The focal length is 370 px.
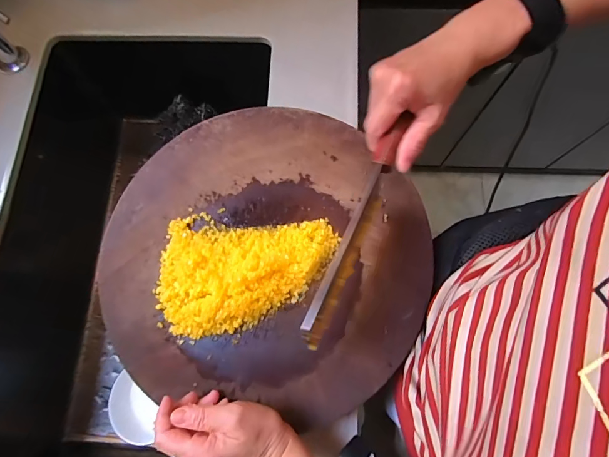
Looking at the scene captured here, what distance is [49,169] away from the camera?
74.2 centimetres

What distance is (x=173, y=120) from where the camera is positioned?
2.281 ft

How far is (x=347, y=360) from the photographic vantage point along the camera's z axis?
37.8 cm

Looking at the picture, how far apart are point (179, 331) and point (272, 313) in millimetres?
100

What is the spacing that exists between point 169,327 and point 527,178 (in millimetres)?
1370

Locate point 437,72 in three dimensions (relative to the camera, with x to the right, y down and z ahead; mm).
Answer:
(109, -128, 300)

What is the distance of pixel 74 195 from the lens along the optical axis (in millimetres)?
773

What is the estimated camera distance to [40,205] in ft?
2.403

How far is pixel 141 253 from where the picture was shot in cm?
42.2

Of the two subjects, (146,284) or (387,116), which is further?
(146,284)

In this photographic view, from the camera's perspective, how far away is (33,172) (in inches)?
28.56

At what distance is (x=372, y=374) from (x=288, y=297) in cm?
11.6

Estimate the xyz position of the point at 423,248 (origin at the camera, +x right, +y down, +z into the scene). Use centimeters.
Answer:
(13.5, 2.2, 41.7)

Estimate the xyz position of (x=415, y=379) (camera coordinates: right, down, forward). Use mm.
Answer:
(112, 152, 369)

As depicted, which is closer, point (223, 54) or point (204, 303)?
point (204, 303)

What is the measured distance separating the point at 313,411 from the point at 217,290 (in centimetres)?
15.6

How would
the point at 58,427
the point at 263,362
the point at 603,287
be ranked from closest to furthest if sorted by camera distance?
the point at 603,287
the point at 263,362
the point at 58,427

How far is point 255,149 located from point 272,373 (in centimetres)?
25.9

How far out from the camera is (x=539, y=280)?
0.754 ft

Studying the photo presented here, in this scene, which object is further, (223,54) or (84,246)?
(84,246)

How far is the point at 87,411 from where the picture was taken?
0.618m

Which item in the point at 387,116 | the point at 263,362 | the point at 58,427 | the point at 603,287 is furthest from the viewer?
the point at 58,427

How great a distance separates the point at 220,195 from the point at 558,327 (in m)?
0.348
